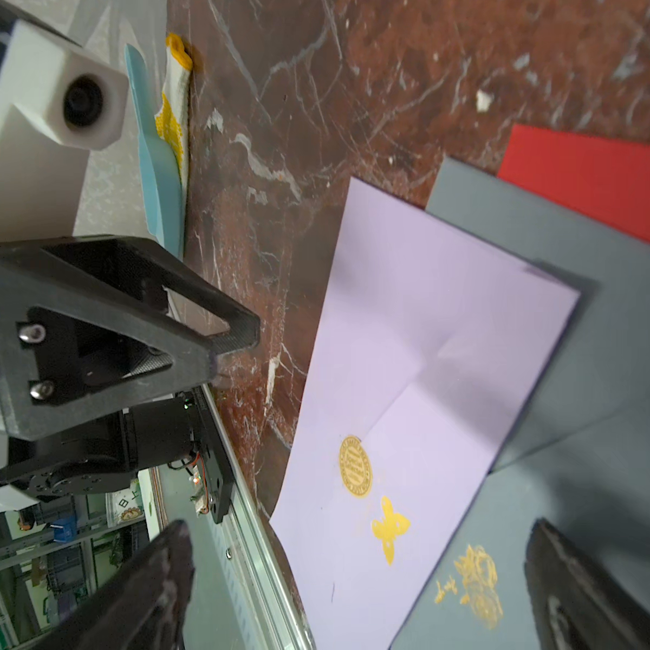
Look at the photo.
The lateral offset of the paper at (442,317) from the gripper fingertips is 29 mm right.
The distance from the fingertips to the round gold seal is 80 mm.
The approach depth from the fingertips to the paper at (442,317) is about 52 mm.
